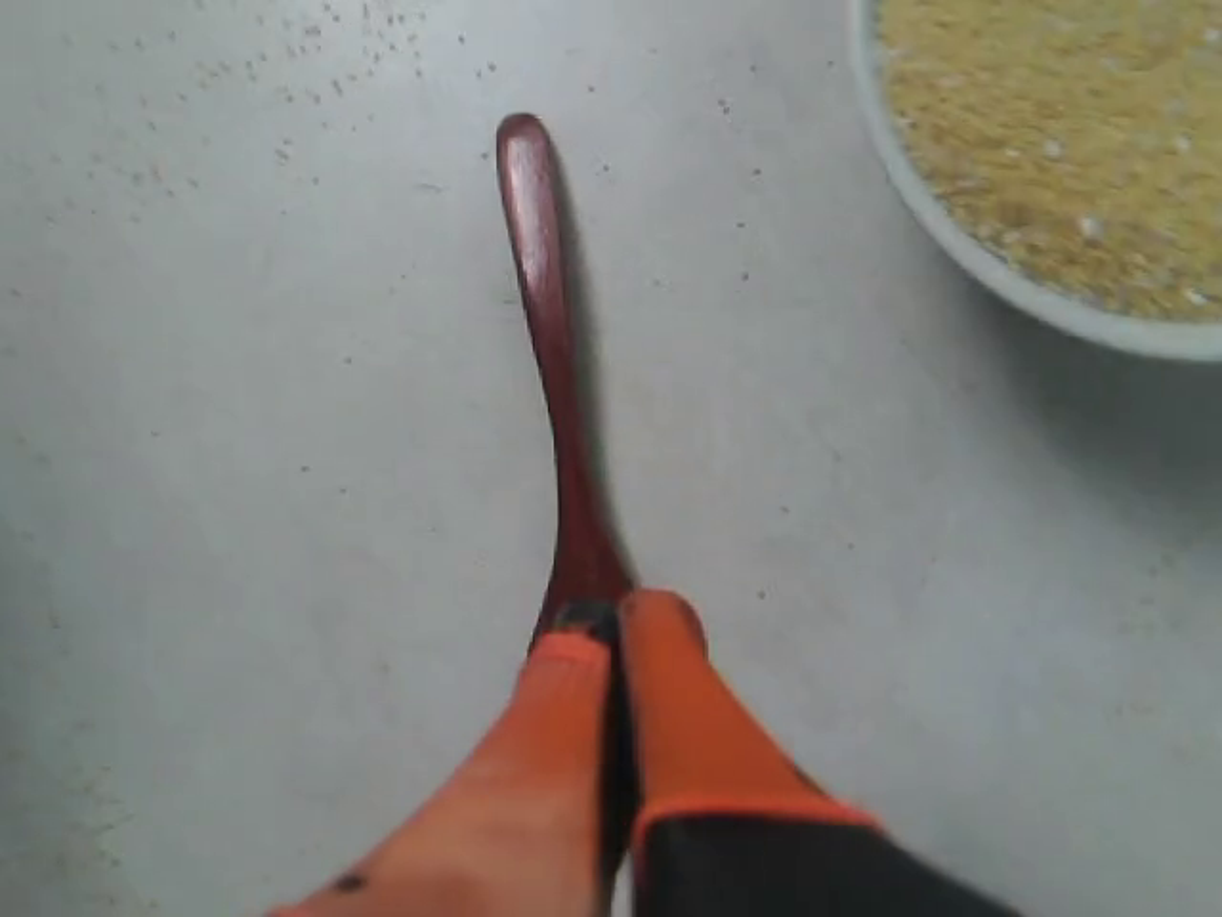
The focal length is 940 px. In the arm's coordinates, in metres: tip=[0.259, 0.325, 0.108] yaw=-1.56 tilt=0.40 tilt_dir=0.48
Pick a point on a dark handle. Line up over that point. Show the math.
Dark handle: pixel (587, 568)
Where the gripper would land: (692, 554)
Offset right in the picture ≈ -0.026 m
Offset up in the picture ≈ -0.004 m
Picture right, in the arm's axes = (cos(yaw), sin(yaw)) = (cos(-1.56), sin(-1.56)) = (0.011, -1.000)
Picture up, in the arm's axes = (-sin(yaw), cos(yaw)) = (1.000, 0.011)
Move = offset right × picture right + offset up × picture up = -0.026 × (0.011, -1.000) + (-0.004) × (1.000, 0.011) = (-0.004, 0.026) m
Target = tip + move = (0.259, 0.325) + (-0.004, 0.026) = (0.255, 0.351) m
Length of the move = √((-0.004)² + 0.026²) = 0.026 m
Lined up already (within 0.02 m)? 0.026 ≥ 0.02, so no
